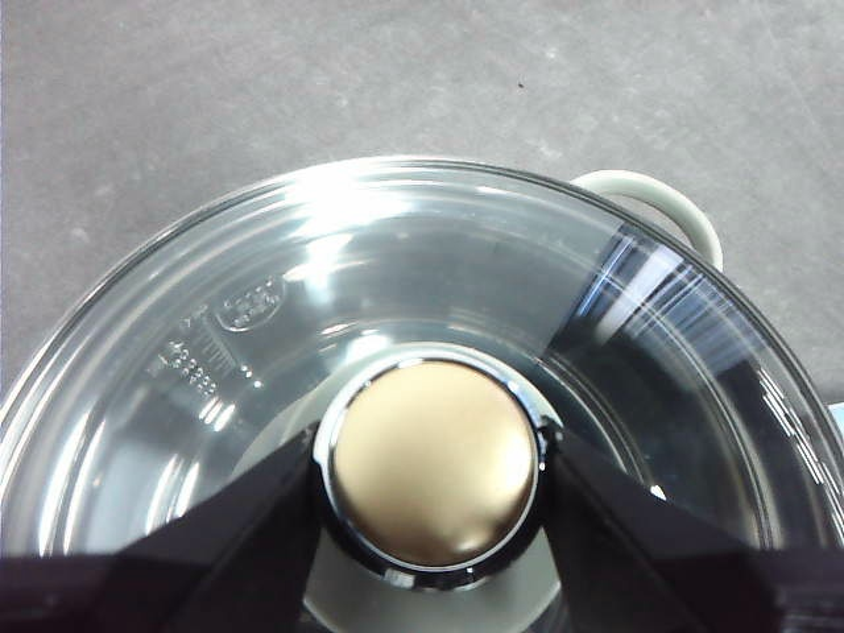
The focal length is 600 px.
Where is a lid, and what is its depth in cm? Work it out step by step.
Location: (220, 342)
Opposite edges: (35, 358), (785, 350)
Span in the image = √((785 − 35)² + (358 − 350)²) = 750 px
Real span ≈ 22.6 cm
Depth = focal length × real span / span in the image = 600 × 22.6 / 750 = 18.1 cm
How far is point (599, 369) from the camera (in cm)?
21.4
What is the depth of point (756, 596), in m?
0.055
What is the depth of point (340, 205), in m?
0.205
